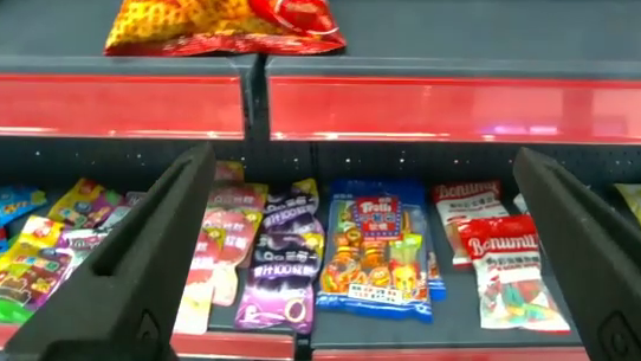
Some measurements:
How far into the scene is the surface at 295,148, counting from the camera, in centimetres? 57.9 centimetres
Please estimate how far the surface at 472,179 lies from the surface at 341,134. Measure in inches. 17.1 inches
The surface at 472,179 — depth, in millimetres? 597 millimetres
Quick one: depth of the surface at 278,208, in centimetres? 57.3 centimetres
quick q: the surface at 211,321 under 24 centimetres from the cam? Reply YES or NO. NO
